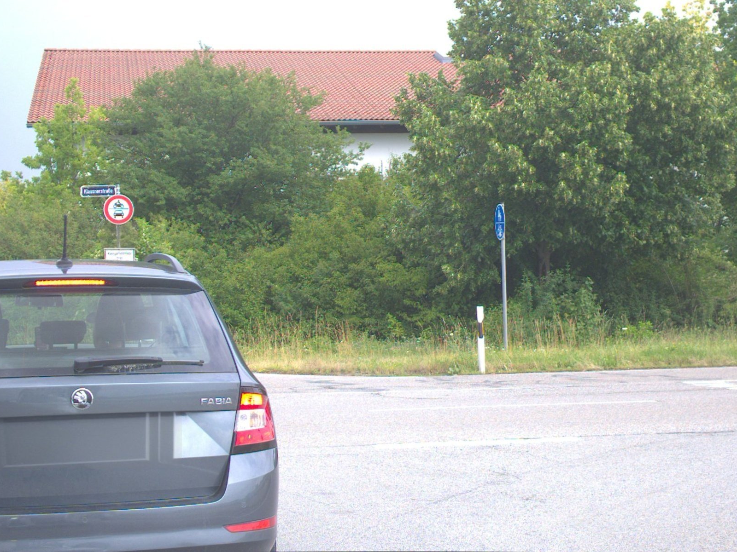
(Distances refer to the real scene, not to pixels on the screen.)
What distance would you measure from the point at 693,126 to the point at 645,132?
1053 millimetres

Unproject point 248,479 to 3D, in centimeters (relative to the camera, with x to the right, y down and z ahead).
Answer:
(-44, 75, 584)

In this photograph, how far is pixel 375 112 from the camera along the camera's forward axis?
4894 cm

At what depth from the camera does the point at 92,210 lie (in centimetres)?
3756

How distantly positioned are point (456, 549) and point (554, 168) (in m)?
24.7

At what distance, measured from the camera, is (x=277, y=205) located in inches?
1510

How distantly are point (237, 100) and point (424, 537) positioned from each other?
29888mm

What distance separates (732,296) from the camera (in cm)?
3601

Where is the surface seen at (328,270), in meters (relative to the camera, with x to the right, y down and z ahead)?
(-0.91, -0.13, 35.51)

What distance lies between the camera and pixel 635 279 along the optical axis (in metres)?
34.3

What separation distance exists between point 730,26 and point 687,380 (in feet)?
67.9

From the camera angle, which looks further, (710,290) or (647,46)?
(710,290)

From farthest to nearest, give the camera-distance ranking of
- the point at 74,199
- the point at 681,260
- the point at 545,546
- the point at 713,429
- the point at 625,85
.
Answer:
the point at 74,199
the point at 681,260
the point at 625,85
the point at 713,429
the point at 545,546

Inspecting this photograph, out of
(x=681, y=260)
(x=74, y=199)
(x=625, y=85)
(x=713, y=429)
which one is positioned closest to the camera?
(x=713, y=429)

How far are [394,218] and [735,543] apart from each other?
93.1ft

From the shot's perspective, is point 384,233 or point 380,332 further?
point 384,233

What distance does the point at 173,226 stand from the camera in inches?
1374

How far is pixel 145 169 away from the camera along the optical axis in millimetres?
37909

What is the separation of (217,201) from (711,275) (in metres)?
13.8

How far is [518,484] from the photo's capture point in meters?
10.3

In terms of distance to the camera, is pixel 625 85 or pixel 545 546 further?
pixel 625 85

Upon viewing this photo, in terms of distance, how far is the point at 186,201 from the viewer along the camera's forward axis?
1523 inches

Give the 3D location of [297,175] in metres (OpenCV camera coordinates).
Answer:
(-1.74, -2.44, 38.69)
